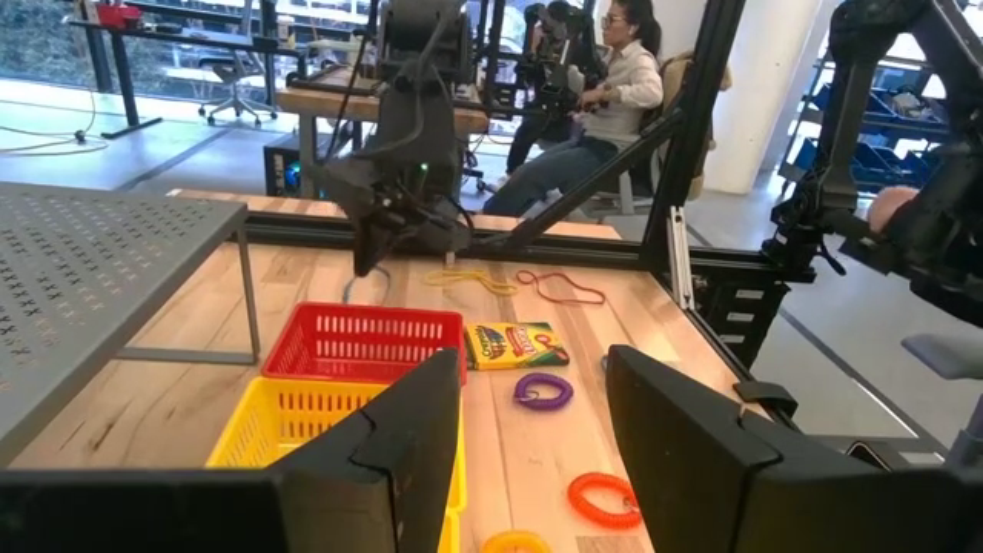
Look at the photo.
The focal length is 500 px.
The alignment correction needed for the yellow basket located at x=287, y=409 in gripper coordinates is 16.5 cm to the left and 16.1 cm down.
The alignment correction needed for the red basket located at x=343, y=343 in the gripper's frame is 15.6 cm to the left and 16.2 cm down.
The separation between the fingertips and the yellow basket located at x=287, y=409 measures 31.7 cm.
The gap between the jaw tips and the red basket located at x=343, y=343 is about 39.7 cm.
